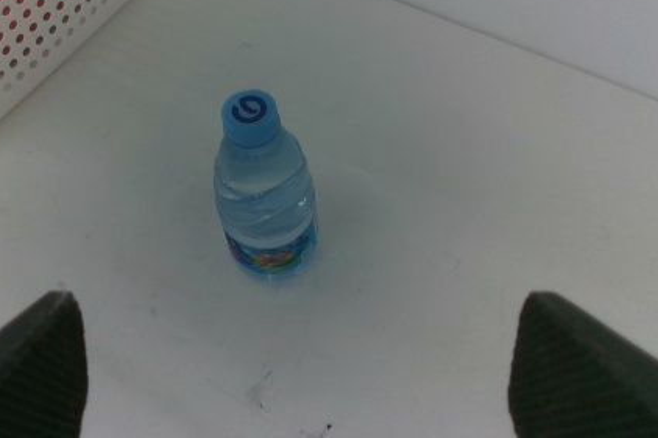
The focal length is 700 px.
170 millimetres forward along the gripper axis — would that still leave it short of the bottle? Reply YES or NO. YES.
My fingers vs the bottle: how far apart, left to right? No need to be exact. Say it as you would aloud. Four millimetres left.
